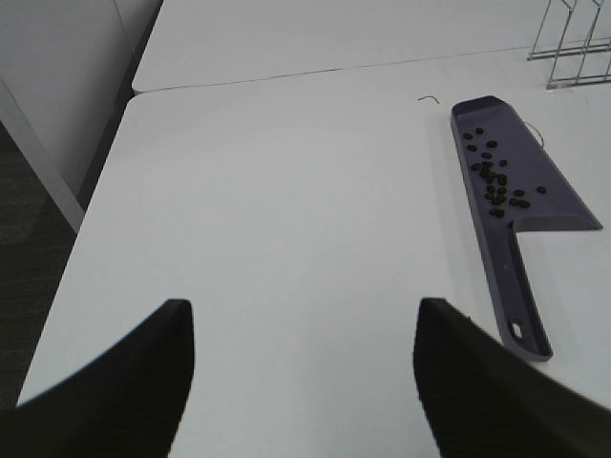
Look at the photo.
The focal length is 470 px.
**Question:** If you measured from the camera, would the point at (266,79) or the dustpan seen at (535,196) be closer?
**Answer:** the dustpan seen at (535,196)

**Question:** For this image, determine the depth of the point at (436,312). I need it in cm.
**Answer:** about 10.7 cm

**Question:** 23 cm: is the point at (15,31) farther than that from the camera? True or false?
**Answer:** true

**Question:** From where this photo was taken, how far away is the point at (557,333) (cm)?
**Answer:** about 37.3 cm

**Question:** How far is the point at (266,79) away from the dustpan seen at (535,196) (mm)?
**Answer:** about 382 mm

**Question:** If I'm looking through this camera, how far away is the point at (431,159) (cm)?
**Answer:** about 52.0 cm

